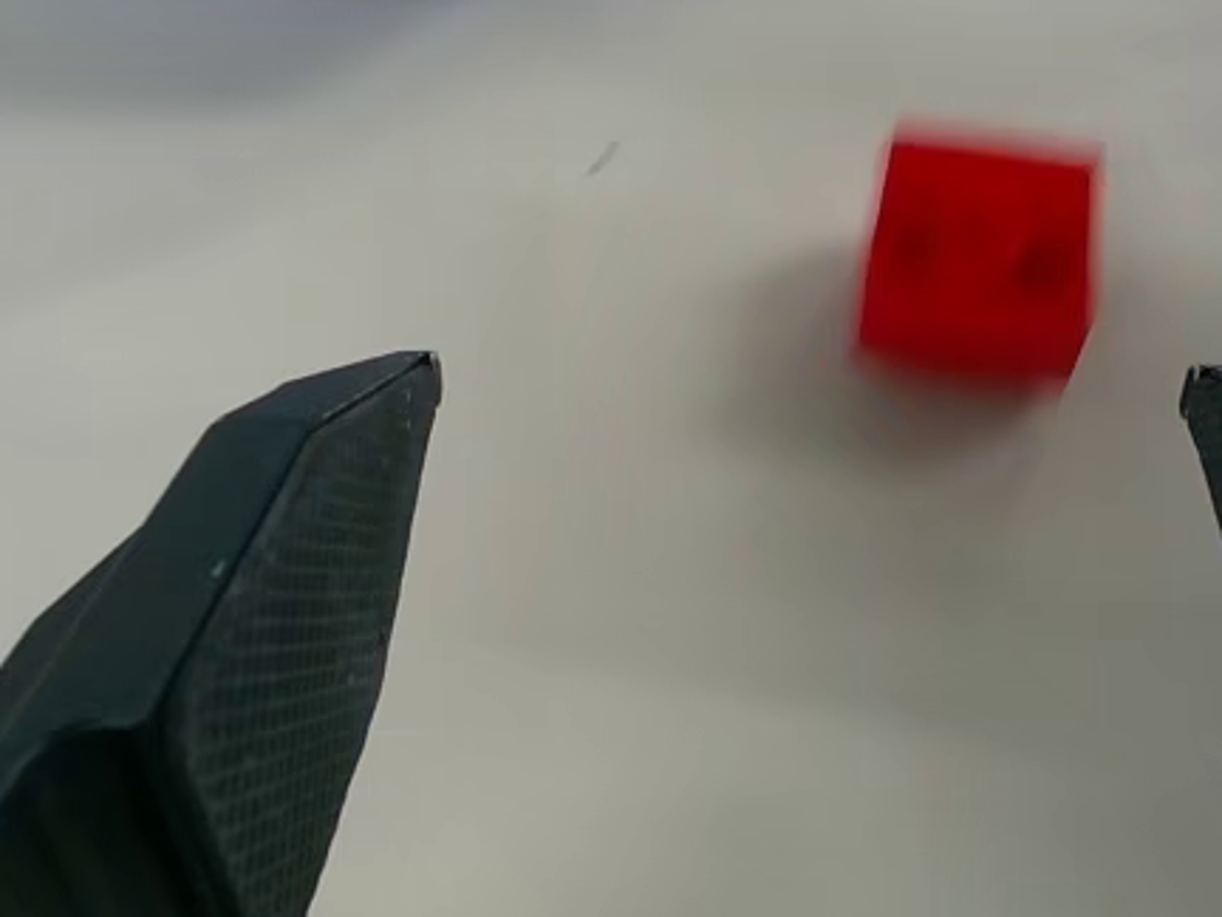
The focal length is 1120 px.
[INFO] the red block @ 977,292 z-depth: 15.5 cm
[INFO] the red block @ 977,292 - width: 3.1 cm
